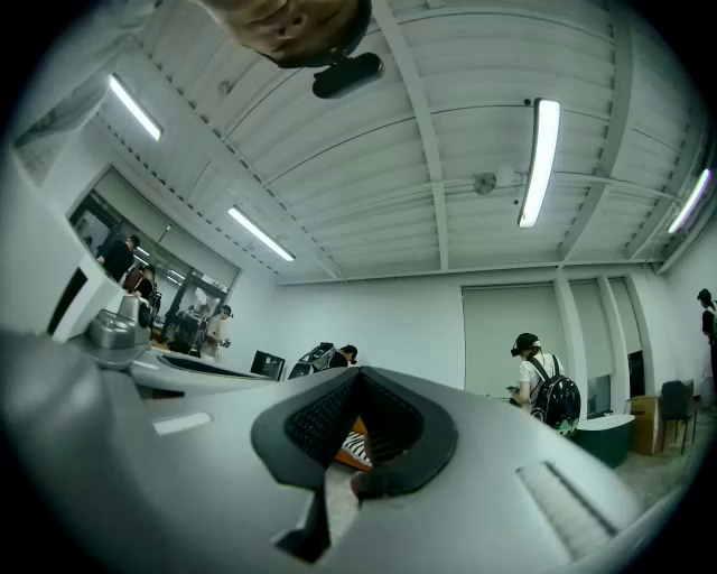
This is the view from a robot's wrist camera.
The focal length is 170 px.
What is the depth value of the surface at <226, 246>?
9.3 ft
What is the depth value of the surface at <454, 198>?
4.8 ft
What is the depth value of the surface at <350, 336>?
8.3 ft
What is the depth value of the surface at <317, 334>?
9.2 ft
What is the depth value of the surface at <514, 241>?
5.4 ft
